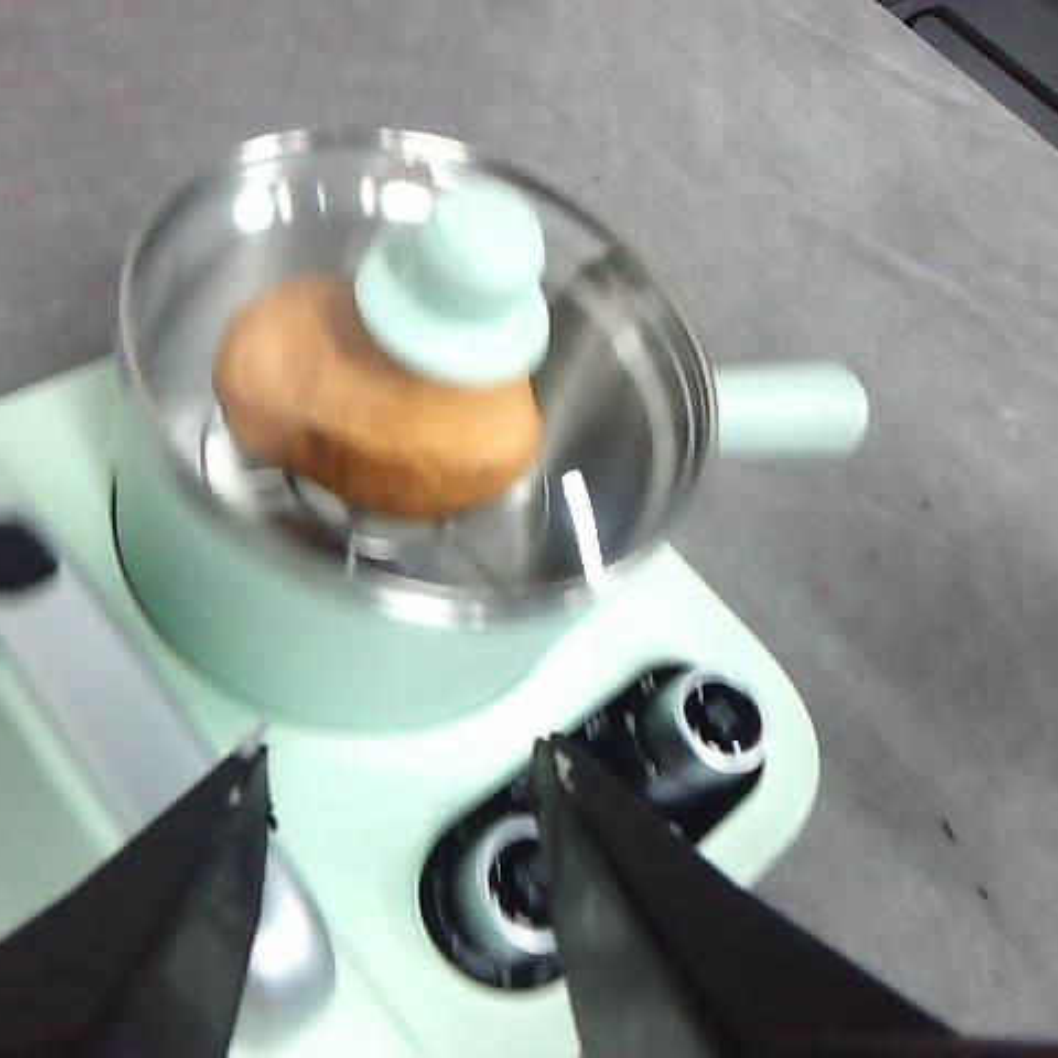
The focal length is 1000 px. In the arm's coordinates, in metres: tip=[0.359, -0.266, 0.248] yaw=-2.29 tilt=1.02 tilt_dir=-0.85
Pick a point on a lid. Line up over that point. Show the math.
Lid: at (411, 373)
Spot straight below the gripper: (306, 968)
Gap right in the image ≈ 0.015 m
Gap up in the image ≈ 0.139 m
Image right, in the arm's axes = (cos(yaw), sin(yaw)) = (cos(-2.29), sin(-2.29)) = (-0.659, -0.752)
Image up, in the arm's axes = (-sin(yaw), cos(yaw)) = (0.752, -0.659)
Move = gap right × image right + gap up × image up = 0.015 × (-0.659, -0.752) + 0.139 × (0.752, -0.659) = (0.095, -0.103) m
Target = tip + move = (0.359, -0.266) + (0.095, -0.103) = (0.454, -0.369) m
Distance to move = √(0.095² + (-0.103)²) = 0.140 m
Lined up already (within 0.02 m)? 0.140 ≥ 0.02, so no
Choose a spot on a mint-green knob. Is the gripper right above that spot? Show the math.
Mint-green knob: at (448, 296)
Spot straight below the gripper: (306, 968)
Gap right in the image ≈ 0.017 m
Gap up in the image ≈ 0.131 m
Image right, in the arm's axes = (cos(yaw), sin(yaw)) = (cos(-2.29), sin(-2.29)) = (-0.659, -0.752)
Image up, in the arm's axes = (-sin(yaw), cos(yaw)) = (0.752, -0.659)
Move = gap right × image right + gap up × image up = 0.017 × (-0.659, -0.752) + 0.131 × (0.752, -0.659) = (0.087, -0.099) m
Target = tip + move = (0.359, -0.266) + (0.087, -0.099) = (0.446, -0.365) m
Distance to move = √(0.087² + (-0.099)²) = 0.132 m
Lined up (within 0.02 m)? 0.132 ≥ 0.02, so no
